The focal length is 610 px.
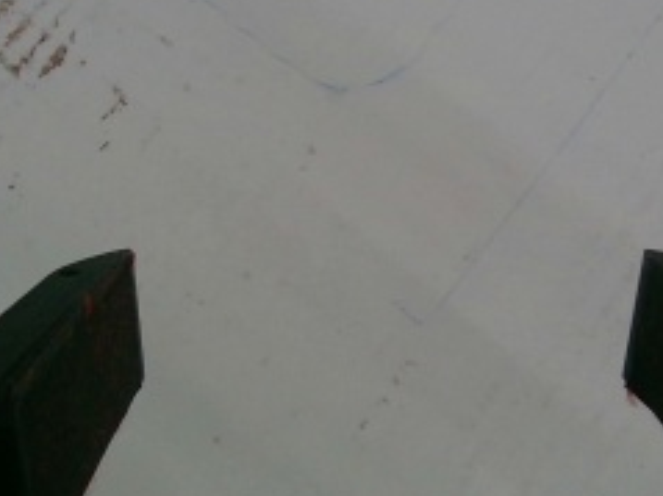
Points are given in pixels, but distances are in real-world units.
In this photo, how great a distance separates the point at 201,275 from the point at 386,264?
0.074 meters

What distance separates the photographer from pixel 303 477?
8.99 inches

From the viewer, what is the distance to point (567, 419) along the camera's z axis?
0.232m

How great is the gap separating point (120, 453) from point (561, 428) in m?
0.169

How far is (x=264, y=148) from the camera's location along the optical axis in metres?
0.247

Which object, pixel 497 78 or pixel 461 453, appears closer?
pixel 461 453

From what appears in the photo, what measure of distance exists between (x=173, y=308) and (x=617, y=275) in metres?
0.177

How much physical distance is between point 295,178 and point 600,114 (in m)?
0.129

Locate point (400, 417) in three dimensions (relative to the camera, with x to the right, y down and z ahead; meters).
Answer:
(0.027, 0.065, 0.232)

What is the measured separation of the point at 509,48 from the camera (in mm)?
255

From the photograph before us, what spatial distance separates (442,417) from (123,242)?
5.63 inches

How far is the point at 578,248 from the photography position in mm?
242

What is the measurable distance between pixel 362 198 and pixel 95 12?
0.457 feet

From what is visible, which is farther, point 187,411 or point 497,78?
point 497,78

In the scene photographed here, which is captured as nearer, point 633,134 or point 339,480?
point 339,480

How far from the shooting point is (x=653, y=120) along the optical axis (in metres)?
0.250

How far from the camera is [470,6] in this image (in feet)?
0.843

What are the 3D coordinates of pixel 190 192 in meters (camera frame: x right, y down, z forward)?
(-0.057, -0.022, 0.244)

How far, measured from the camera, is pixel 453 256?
24.1 centimetres

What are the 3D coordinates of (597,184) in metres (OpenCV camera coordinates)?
(0.109, -0.026, 0.246)

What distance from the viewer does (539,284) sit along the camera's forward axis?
24.0 centimetres
